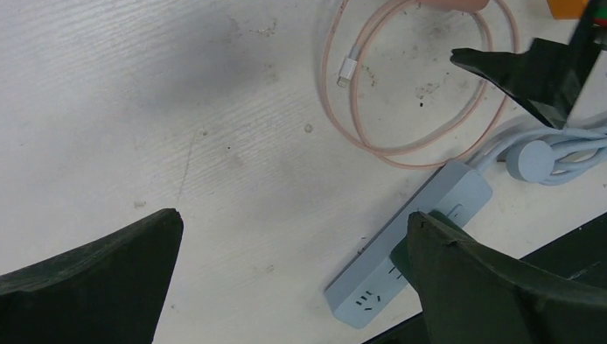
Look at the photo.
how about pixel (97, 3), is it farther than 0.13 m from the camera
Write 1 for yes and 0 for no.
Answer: 1
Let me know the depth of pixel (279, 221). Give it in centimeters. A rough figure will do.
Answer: approx. 31 cm
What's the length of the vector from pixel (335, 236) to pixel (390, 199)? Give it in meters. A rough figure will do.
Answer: approx. 0.06 m
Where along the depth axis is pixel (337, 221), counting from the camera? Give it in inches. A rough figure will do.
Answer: approx. 13 in
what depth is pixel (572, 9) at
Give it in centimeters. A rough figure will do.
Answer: approx. 29 cm
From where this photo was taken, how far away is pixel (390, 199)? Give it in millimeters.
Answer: approx. 333 mm
